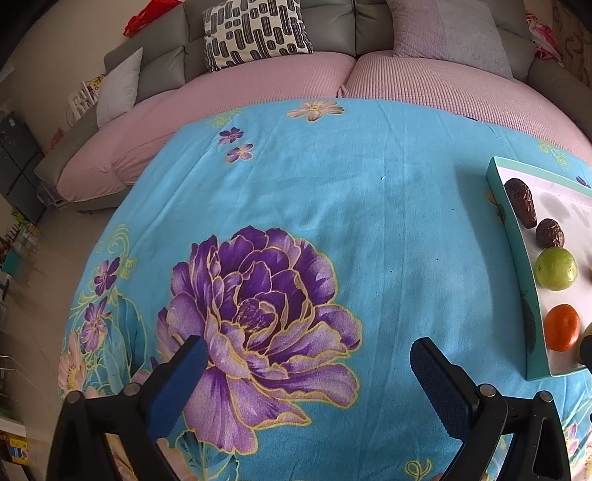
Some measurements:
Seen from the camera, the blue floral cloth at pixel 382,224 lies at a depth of 205 mm.
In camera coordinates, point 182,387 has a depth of 74 mm.
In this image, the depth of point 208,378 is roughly 152 mm.
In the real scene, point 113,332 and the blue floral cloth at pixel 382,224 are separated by 290 mm, point to point.
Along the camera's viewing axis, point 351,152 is 268 mm out.
